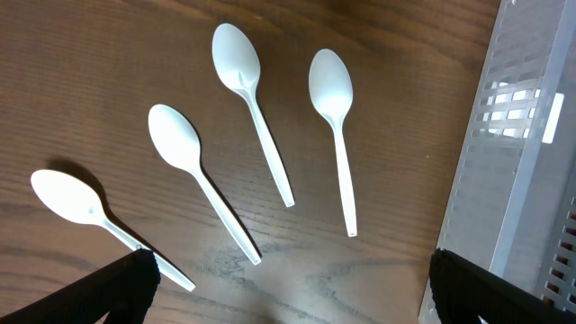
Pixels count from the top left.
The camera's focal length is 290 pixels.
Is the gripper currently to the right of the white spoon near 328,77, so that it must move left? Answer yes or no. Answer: No.
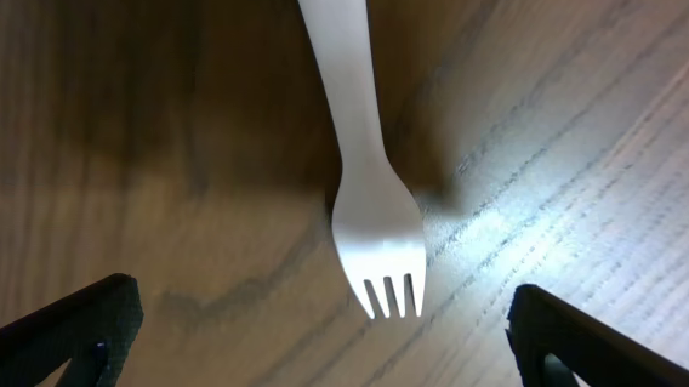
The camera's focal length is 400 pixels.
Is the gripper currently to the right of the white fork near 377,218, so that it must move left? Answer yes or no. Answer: No.
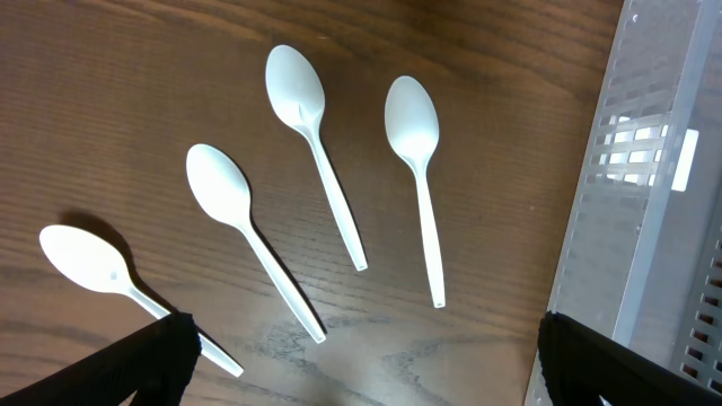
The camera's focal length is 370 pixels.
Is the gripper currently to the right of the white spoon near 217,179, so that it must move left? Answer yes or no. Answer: Yes.
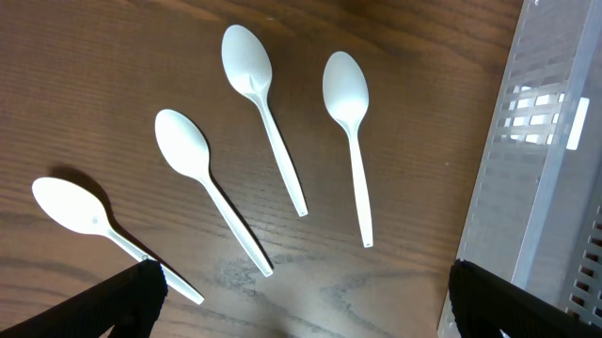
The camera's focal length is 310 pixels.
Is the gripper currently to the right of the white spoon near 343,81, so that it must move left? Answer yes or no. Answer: No.
